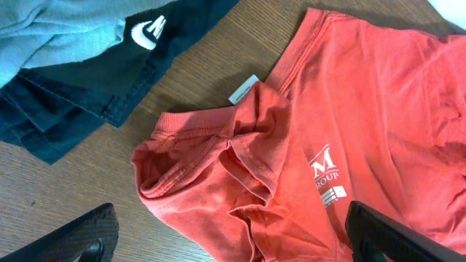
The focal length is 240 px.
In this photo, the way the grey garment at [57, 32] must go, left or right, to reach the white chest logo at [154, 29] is right.
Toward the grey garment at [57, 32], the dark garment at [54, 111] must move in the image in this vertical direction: up.
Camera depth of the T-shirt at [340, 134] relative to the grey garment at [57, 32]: farther.
